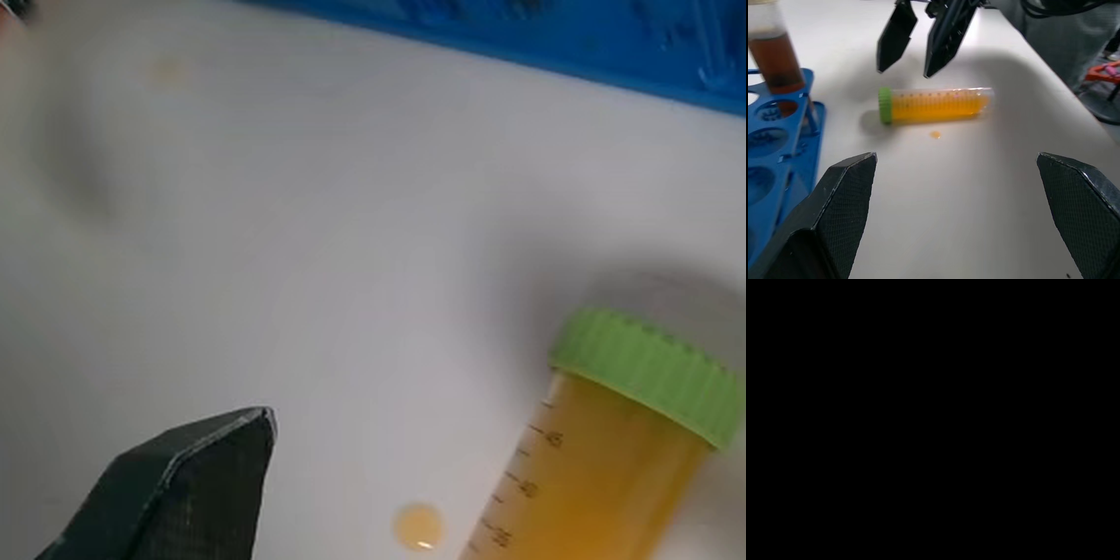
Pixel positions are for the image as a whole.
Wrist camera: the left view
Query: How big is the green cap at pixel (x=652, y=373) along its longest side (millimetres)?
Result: About 35 millimetres
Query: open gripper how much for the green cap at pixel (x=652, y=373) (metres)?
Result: About 0.013 metres
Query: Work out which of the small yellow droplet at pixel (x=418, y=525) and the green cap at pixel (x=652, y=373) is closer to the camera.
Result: The green cap
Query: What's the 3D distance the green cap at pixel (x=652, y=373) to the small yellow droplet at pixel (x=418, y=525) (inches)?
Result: About 2.7 inches
